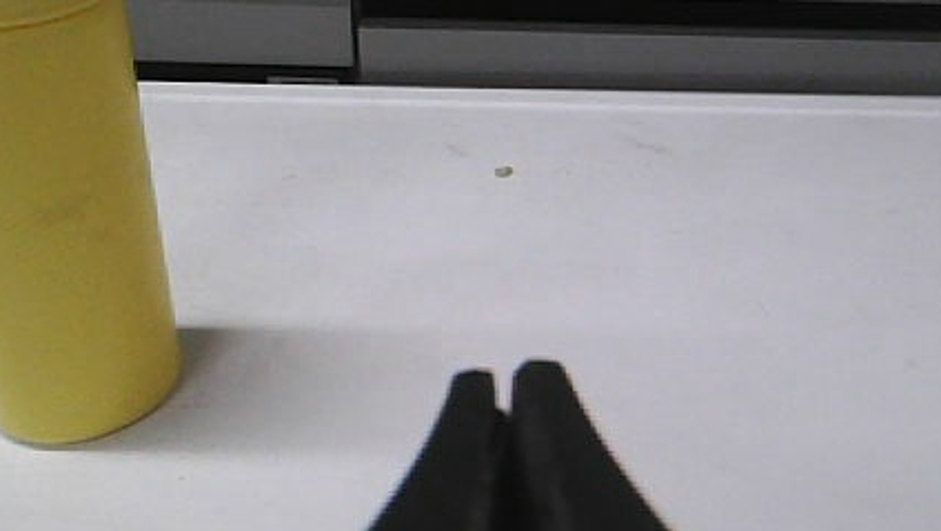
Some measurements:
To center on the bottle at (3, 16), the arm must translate left.
